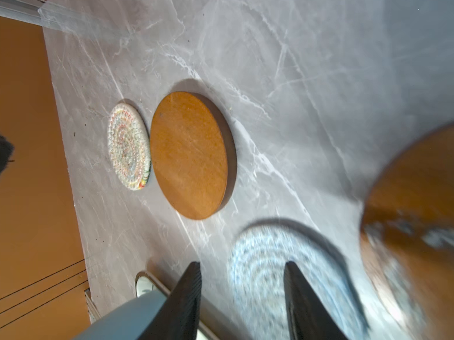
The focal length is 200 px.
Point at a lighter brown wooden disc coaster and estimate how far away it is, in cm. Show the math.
Position in the image: (191, 138)
Endpoints: (186, 92), (200, 219)
Apparent size = sqrt((200 - 186)^2 + (219 - 92)^2) = 128 px
Actual size ≈ 10.3 cm
Depth = focal length * actual size / apparent size = 200 * 10.3 / 128 = 16.1 cm
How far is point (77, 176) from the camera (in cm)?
44.4
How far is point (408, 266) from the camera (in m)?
0.089
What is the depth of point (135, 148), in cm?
23.7
